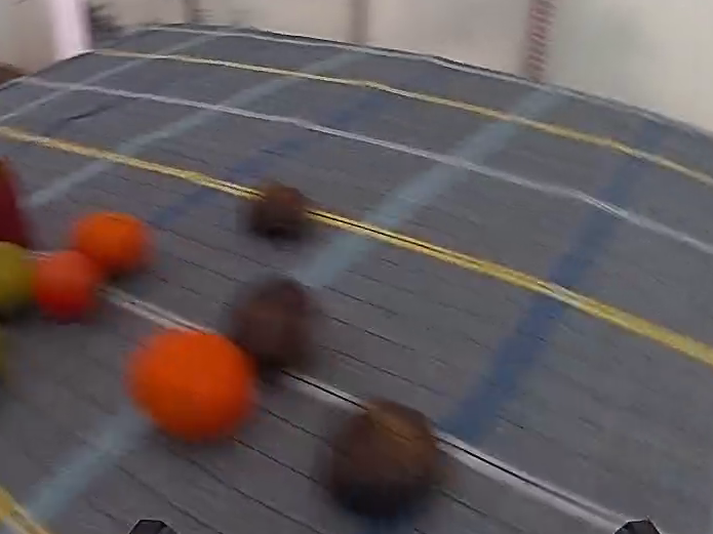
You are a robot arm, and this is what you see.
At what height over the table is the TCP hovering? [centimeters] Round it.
6
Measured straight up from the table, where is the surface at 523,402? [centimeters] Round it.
0
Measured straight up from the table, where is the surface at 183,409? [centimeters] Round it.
2
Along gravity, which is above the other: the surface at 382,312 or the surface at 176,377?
surface at 176,377
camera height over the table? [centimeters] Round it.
17
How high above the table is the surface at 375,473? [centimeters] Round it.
2
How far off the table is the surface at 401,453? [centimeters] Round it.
2
